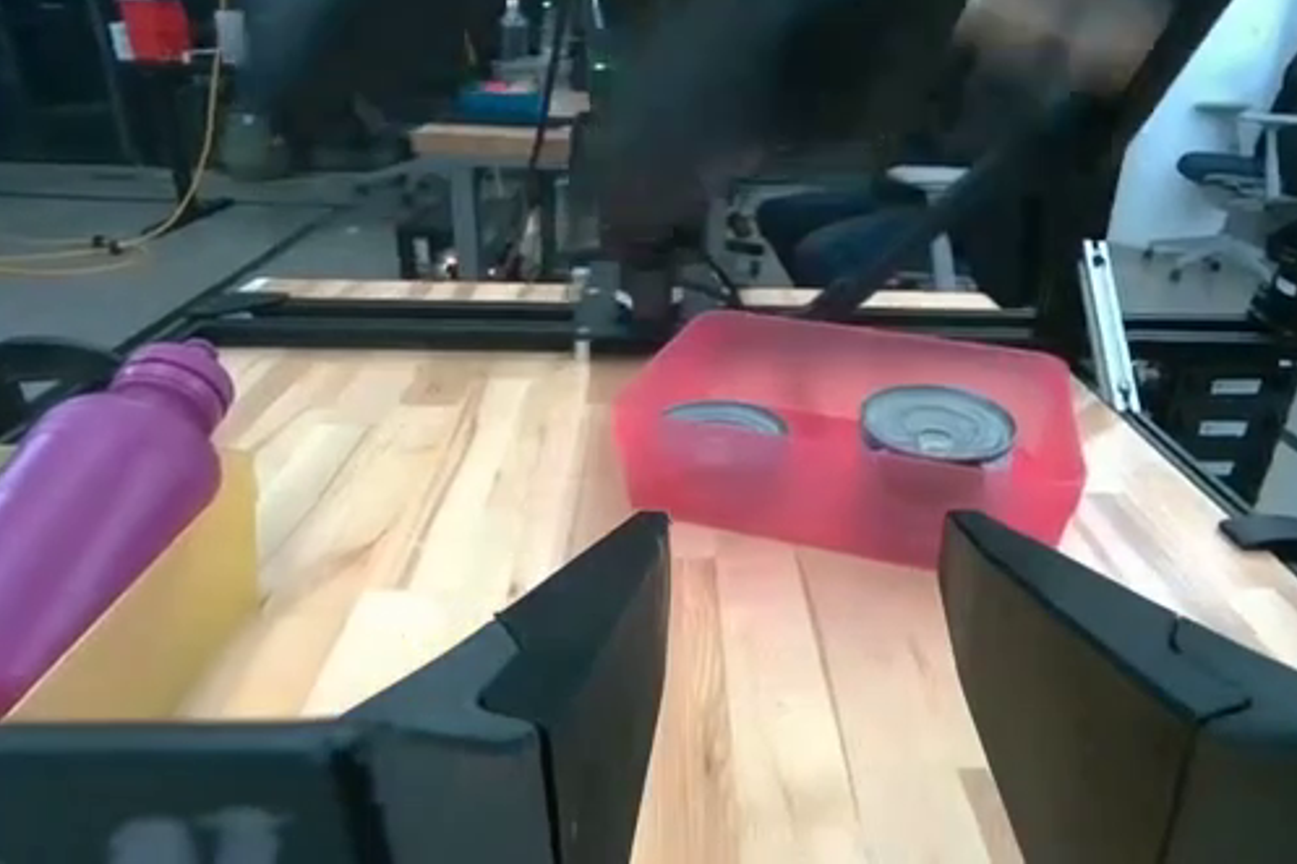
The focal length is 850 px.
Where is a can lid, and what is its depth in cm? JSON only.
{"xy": [930, 421], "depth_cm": 46.5}
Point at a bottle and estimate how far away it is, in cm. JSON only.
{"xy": [105, 484], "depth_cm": 32.6}
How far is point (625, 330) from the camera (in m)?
0.71
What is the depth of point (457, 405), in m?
0.61
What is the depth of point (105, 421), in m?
0.34
